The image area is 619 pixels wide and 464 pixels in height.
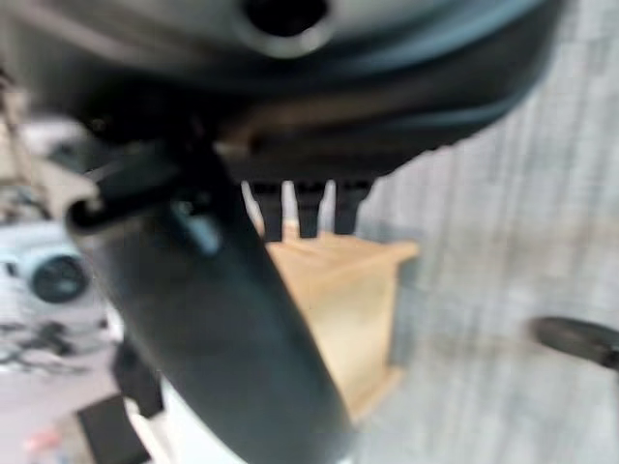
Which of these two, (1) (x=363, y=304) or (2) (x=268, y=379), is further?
(1) (x=363, y=304)

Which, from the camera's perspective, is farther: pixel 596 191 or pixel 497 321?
pixel 497 321

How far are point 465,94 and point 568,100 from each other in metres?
0.536

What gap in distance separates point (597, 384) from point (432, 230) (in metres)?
0.356

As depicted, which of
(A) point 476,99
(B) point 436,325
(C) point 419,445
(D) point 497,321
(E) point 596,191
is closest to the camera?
(A) point 476,99

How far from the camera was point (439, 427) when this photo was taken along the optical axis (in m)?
0.683

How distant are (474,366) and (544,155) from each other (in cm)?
41.7

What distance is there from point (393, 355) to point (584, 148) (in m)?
0.555

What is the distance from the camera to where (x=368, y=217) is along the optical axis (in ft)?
2.273

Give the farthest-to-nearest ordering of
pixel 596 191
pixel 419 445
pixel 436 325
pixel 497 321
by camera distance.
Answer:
pixel 419 445 > pixel 436 325 > pixel 497 321 > pixel 596 191

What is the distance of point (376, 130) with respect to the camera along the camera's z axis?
61 millimetres

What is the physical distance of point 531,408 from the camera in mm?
538

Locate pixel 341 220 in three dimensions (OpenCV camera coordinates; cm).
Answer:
(1.5, -0.9, 13.2)

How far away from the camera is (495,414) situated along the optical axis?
0.587 metres

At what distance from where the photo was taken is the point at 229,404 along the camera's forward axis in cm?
7.1

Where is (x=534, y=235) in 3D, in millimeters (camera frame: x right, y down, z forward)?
(374, -9, 482)

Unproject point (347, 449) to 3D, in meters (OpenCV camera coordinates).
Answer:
(0.012, 0.065, 0.090)

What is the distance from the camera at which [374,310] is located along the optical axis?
577mm

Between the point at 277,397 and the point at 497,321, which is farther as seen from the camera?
the point at 497,321

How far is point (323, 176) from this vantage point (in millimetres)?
92

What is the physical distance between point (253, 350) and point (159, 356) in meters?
0.021

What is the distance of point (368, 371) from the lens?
61.2 centimetres

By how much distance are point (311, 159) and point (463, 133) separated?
3.6 centimetres
